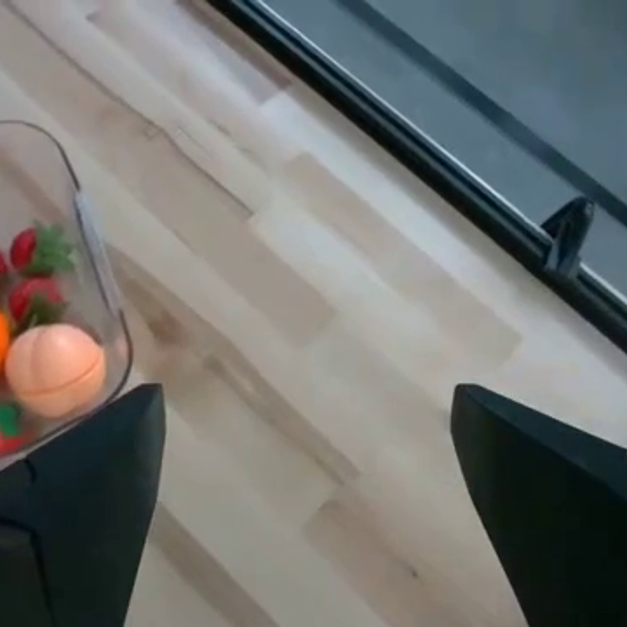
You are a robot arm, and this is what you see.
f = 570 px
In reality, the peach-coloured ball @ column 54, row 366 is 5.3 cm wide.
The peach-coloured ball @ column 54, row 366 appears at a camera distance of 31.1 cm.
